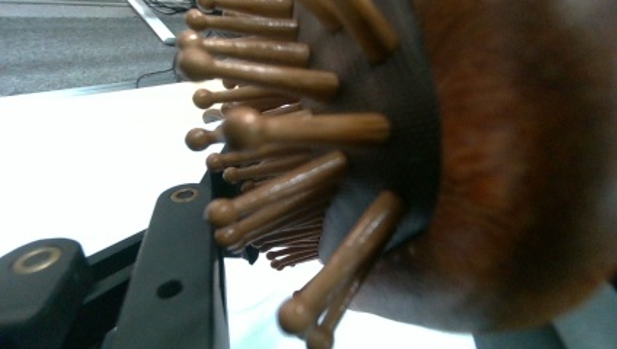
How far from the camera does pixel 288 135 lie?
0.200 feet

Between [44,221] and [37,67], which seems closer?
[44,221]

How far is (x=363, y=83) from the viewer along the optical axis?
0.212 ft

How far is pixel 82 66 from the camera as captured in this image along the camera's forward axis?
122.9 cm

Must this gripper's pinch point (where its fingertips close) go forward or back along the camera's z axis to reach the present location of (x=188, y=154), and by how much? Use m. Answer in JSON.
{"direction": "forward", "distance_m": 0.264}

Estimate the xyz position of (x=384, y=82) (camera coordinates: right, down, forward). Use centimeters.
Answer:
(1.5, -1.8, 6.0)

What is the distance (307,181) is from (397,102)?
1.01 inches

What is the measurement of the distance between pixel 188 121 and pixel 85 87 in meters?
1.06

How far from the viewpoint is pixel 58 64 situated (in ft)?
3.87

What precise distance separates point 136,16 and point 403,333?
1.86m

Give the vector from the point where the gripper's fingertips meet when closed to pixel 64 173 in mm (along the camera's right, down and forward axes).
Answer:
(-231, 4, 183)

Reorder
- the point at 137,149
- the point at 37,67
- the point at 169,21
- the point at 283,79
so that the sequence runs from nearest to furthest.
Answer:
the point at 283,79
the point at 137,149
the point at 37,67
the point at 169,21

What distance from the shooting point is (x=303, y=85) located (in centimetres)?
7.0

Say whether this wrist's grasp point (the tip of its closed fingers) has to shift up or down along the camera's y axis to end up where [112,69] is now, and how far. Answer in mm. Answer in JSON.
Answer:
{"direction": "up", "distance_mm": 433}

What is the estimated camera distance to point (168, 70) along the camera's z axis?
1454 millimetres

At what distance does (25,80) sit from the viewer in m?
1.07

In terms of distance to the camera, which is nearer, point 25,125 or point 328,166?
point 328,166

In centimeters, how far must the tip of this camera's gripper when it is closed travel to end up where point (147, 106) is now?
35.9

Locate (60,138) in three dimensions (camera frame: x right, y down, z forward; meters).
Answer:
(-0.248, -0.036, 0.313)

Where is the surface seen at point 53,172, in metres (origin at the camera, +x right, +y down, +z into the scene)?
(-0.235, -0.002, 0.287)

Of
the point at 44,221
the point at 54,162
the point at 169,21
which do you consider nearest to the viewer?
the point at 44,221

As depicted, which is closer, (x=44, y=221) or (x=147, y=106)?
(x=44, y=221)

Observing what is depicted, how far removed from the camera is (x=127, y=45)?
142.4 cm

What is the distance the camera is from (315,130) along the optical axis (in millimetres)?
61

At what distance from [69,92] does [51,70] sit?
4.77 inches

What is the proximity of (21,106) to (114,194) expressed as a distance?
0.13 meters

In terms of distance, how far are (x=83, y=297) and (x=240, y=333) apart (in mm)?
243
